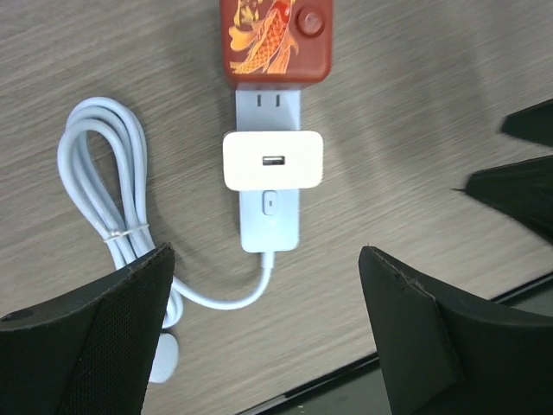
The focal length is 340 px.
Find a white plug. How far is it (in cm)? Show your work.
Pixel: (275, 160)
Edges: (224, 161), (322, 159)
Size in the image = sqrt((322 - 224)**2 + (161 - 159)**2) = 98 px
Actual size ~ 5.4 cm
Distance = focal length * actual size / size in the image = 340 * 5.4 / 98 = 18.7 cm
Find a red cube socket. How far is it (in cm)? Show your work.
Pixel: (277, 41)
Edges: (222, 44), (331, 44)
Size in the image = 331 - 222 = 109 px
Actual size ~ 5.5 cm
Distance = focal length * actual size / size in the image = 340 * 5.5 / 109 = 17.2 cm
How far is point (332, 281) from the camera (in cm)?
30.0
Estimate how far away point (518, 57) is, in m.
0.277
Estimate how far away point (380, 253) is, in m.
0.132
